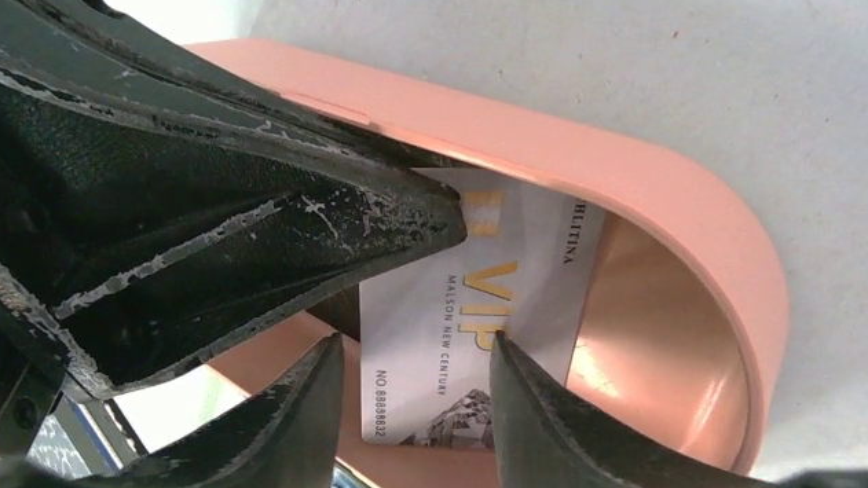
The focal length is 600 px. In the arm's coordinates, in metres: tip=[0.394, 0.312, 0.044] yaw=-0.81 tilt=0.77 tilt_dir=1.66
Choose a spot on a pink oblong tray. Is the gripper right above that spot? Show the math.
Pink oblong tray: pixel (659, 186)
Where the gripper would land: (415, 347)
Error right in the image ≈ 0.051 m
Error up in the image ≈ 0.051 m
Image right, in the arm's axes = (cos(yaw), sin(yaw)) = (cos(-0.81), sin(-0.81)) = (0.689, -0.724)
Image up, in the arm's axes = (-sin(yaw), cos(yaw)) = (0.724, 0.689)
Move = error right × image right + error up × image up = 0.051 × (0.689, -0.724) + 0.051 × (0.724, 0.689) = (0.072, -0.002) m
Target = tip + move = (0.394, 0.312) + (0.072, -0.002) = (0.466, 0.310) m
Length of the move = √(0.072² + (-0.002)²) = 0.072 m
Lined up (within 0.02 m)? 0.072 ≥ 0.02, so no
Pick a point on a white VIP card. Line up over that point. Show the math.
White VIP card: pixel (451, 322)
Where the gripper would land: (415, 347)
Error right in the image ≈ 0.006 m
Error up in the image ≈ 0.007 m
Image right, in the arm's axes = (cos(yaw), sin(yaw)) = (cos(-0.81), sin(-0.81)) = (0.689, -0.724)
Image up, in the arm's axes = (-sin(yaw), cos(yaw)) = (0.724, 0.689)
Move = error right × image right + error up × image up = 0.006 × (0.689, -0.724) + 0.007 × (0.724, 0.689) = (0.009, 0.000) m
Target = tip + move = (0.394, 0.312) + (0.009, 0.000) = (0.403, 0.312) m
Length of the move = √(0.009² + 0.000²) = 0.009 m
Lined up already (within 0.02 m)? 0.009 < 0.02, so yes
